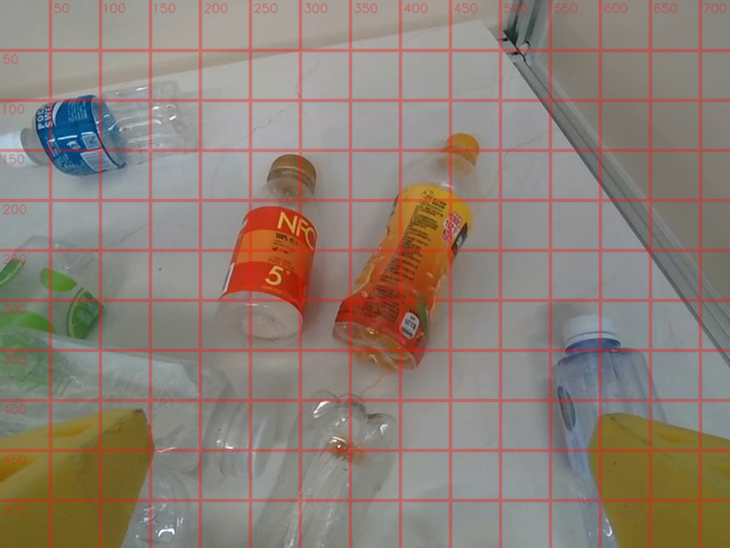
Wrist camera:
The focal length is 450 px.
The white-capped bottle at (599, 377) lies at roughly ten inches from the camera.
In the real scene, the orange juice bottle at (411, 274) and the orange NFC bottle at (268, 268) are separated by four inches, point to point.
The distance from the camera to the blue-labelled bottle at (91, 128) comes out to fifteen inches.
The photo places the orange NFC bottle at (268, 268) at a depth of twelve inches.
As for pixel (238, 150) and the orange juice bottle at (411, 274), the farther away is pixel (238, 150).
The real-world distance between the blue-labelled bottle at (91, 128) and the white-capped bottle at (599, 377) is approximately seventeen inches.
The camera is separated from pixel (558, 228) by fifteen inches.
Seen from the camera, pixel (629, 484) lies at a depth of three inches.
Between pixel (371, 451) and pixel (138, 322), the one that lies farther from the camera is pixel (138, 322).
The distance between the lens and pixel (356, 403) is ten inches.
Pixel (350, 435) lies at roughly ten inches from the camera.
